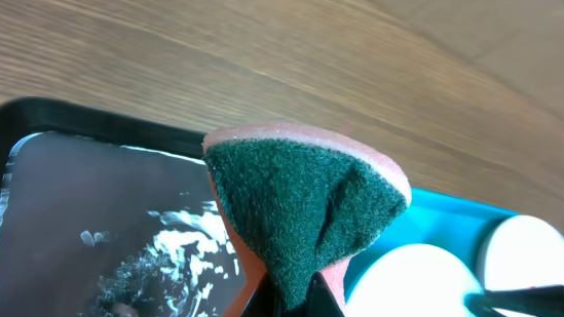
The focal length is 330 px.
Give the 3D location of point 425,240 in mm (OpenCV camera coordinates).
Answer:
(160, 92, 363)

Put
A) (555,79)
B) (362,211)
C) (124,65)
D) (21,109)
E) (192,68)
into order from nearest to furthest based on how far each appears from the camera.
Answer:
(362,211)
(21,109)
(124,65)
(192,68)
(555,79)

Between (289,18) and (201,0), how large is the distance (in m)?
0.091

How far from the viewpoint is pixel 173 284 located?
0.233 meters

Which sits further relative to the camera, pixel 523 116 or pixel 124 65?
pixel 523 116

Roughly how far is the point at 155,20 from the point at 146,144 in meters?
0.113

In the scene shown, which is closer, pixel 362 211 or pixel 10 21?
pixel 362 211

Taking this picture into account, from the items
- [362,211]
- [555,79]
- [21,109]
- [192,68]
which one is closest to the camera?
[362,211]

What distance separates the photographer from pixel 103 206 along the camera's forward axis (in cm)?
22.6

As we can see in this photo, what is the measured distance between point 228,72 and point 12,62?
152 millimetres

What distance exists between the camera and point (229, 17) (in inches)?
12.51

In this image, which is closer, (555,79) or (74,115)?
(74,115)

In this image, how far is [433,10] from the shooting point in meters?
0.430

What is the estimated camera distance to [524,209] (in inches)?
18.96

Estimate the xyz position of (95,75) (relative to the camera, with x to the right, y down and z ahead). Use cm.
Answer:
(-13.7, -6.1, 24.9)

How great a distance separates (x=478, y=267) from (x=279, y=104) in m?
0.312

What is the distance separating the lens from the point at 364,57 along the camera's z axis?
39.3cm

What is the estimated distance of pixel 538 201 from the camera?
0.506m

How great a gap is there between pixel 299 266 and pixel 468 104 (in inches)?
19.23

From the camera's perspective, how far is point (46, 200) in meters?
0.212

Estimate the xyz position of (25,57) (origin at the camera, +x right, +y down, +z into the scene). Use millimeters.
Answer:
(-174, -68, 231)

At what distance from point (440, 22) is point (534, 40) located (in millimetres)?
141

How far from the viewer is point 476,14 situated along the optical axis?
0.428 meters
